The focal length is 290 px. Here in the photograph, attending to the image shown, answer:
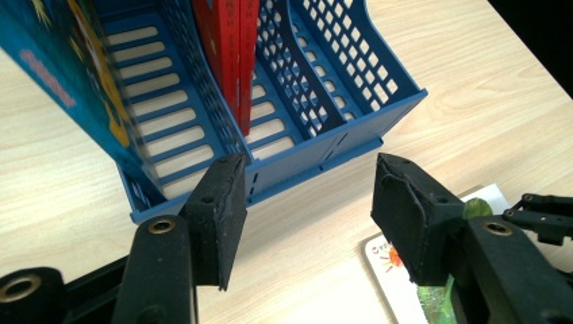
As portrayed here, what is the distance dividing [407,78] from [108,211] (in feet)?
0.967

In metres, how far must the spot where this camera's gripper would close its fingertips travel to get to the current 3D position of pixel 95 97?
0.110

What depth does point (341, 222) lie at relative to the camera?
11.63 inches

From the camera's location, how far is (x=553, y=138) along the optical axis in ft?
1.278

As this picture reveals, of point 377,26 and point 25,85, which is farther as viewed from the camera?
point 377,26

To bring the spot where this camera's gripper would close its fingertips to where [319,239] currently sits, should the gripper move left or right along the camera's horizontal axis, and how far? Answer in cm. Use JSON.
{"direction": "right", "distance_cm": 2.3}

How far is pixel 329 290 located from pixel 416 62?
0.318 metres

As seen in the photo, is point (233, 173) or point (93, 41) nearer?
point (233, 173)

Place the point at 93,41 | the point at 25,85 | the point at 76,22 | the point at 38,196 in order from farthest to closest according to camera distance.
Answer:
the point at 25,85, the point at 38,196, the point at 93,41, the point at 76,22

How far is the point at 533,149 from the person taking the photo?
37.7cm

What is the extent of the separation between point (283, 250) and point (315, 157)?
0.093 meters

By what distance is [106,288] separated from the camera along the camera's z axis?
0.062m

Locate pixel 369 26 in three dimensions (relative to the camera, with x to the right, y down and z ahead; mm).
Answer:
(82, -131, 282)

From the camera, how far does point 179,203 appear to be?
0.184m

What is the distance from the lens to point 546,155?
0.377 metres

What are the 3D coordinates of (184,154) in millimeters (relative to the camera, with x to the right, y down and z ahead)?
(-100, -7, 293)

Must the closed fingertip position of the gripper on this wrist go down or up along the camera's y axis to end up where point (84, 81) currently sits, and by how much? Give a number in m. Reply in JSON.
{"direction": "up", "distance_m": 0.042}

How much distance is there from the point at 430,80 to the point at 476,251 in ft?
1.258

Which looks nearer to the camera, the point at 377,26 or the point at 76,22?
the point at 76,22

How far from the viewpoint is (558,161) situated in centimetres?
37.7

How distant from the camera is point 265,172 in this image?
0.225 metres

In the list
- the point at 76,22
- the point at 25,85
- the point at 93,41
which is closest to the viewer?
the point at 76,22

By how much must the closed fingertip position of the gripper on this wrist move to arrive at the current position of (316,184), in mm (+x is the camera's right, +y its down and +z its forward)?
(23, 17, 194)

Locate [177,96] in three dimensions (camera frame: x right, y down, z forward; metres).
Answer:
(-0.115, -0.070, 0.314)

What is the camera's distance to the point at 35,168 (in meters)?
0.263

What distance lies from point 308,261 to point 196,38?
216 mm

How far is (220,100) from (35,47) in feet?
0.463
